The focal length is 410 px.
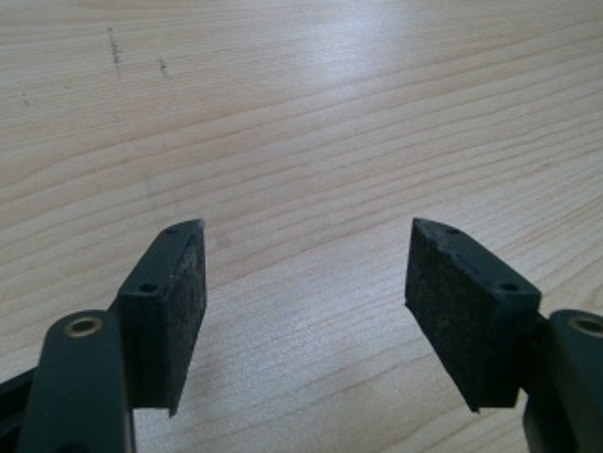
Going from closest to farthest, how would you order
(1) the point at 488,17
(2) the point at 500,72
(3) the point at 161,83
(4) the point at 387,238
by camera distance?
(4) the point at 387,238, (3) the point at 161,83, (2) the point at 500,72, (1) the point at 488,17

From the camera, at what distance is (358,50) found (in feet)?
0.713

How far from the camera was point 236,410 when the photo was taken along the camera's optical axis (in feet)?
0.394

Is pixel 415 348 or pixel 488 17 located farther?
pixel 488 17

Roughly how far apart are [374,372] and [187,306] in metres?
0.073

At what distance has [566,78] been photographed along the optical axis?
0.737 feet

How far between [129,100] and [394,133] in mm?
121

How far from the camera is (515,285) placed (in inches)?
2.93

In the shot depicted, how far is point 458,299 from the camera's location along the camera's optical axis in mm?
82

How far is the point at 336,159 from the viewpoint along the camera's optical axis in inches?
6.94

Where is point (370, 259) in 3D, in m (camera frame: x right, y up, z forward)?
(0.025, -0.012, 0.153)

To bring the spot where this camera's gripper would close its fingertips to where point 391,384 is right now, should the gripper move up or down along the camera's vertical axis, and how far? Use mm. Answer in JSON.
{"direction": "down", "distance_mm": 42}

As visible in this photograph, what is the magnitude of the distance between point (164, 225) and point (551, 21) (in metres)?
0.252

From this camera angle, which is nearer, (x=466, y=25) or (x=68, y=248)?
(x=68, y=248)

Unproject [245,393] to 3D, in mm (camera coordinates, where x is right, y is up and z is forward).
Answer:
(-17, -51, 123)

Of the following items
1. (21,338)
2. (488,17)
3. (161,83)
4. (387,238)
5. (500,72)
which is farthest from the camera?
(488,17)

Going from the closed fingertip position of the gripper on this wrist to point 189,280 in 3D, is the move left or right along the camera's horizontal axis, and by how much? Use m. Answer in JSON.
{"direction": "left", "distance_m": 0.023}

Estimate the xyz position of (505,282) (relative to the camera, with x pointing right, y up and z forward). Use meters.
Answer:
(0.036, -0.010, 0.075)

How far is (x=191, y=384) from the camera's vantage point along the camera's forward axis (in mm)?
122

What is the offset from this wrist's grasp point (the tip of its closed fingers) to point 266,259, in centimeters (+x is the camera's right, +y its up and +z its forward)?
(-1.2, -0.4, 3.4)

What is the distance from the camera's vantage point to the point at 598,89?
22.3cm

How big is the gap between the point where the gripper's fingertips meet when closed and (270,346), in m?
0.037

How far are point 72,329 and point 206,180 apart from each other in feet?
0.344

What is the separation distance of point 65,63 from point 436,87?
0.182m

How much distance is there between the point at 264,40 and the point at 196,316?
167 mm

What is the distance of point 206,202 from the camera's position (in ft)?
0.514

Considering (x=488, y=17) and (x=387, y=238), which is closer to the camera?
(x=387, y=238)
